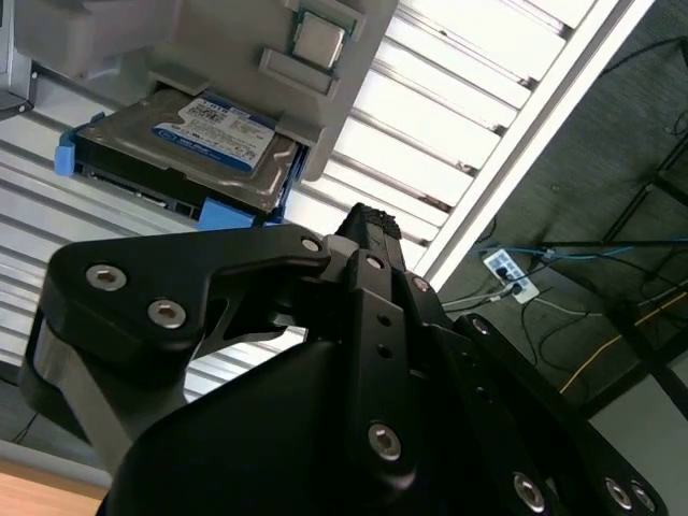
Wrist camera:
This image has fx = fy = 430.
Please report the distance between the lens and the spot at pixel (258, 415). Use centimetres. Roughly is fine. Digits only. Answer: 7
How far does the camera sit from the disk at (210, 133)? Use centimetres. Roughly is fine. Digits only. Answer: 27
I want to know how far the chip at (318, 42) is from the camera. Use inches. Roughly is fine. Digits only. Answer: 12
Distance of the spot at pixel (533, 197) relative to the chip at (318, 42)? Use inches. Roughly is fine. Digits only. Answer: 44
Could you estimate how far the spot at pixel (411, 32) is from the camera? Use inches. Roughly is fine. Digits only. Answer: 12
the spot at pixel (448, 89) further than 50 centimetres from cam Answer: no
